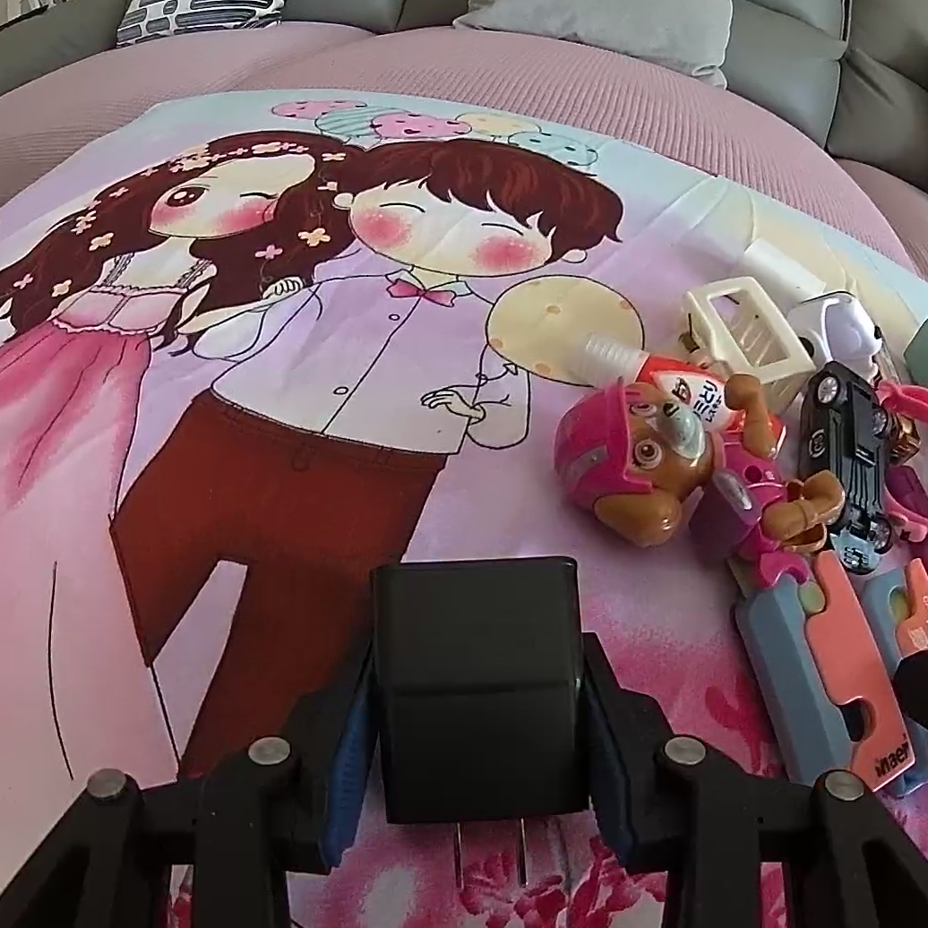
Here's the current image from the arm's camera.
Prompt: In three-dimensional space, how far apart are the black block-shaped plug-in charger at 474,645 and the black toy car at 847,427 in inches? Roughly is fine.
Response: Approx. 6 in

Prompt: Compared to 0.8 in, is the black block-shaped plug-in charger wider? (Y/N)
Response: Y

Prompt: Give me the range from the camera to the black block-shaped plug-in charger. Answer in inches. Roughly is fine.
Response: Approx. 4 in

